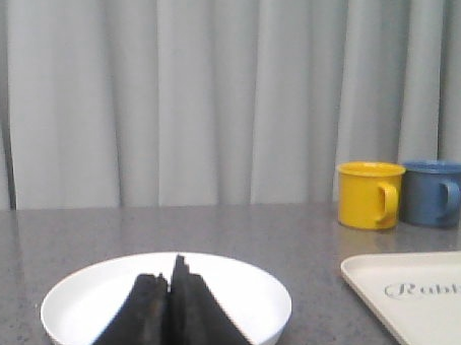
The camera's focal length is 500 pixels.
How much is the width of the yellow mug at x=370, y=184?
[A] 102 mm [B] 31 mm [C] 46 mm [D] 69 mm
[D]
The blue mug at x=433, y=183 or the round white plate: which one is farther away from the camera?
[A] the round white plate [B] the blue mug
[B]
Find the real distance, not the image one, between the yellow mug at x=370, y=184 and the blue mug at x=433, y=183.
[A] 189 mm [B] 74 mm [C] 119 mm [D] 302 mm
[B]
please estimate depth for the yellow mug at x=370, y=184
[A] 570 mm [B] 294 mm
[A]
